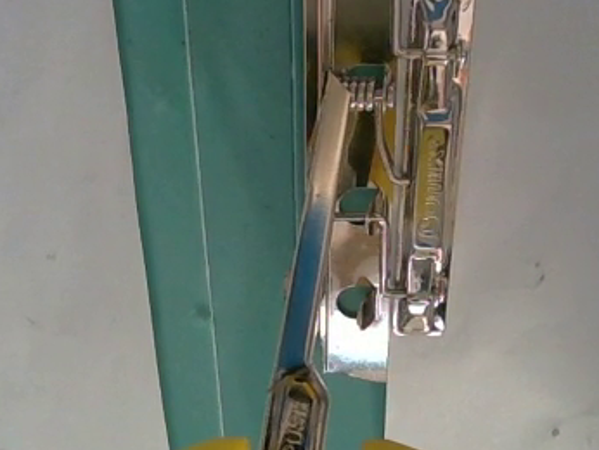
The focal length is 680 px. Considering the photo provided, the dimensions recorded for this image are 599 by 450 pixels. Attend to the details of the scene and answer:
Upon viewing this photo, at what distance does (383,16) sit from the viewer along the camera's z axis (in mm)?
119

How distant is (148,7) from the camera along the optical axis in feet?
0.406

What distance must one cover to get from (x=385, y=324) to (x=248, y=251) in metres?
0.033

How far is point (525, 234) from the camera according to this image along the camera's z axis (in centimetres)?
13.7

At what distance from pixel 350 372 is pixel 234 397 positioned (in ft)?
0.095

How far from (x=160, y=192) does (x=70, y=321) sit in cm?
4.1

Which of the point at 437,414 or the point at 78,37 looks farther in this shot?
the point at 437,414

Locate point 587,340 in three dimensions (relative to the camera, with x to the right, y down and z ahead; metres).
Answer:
(0.062, 0.025, 0.147)

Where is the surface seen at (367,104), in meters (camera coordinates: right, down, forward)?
(0.012, -0.021, 0.121)

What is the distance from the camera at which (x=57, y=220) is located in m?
0.144

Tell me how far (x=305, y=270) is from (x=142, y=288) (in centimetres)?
6.1

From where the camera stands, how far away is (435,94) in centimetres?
12.3

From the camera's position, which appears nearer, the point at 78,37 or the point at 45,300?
the point at 78,37

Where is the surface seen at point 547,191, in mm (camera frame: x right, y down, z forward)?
(48, -7, 133)

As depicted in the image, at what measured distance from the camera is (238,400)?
0.530 ft

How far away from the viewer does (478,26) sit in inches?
4.76

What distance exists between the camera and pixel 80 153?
13.7 cm

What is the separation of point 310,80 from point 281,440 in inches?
2.54

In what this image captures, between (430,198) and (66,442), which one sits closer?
(430,198)

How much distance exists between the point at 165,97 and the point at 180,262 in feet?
0.118

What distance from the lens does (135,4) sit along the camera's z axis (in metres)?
0.124
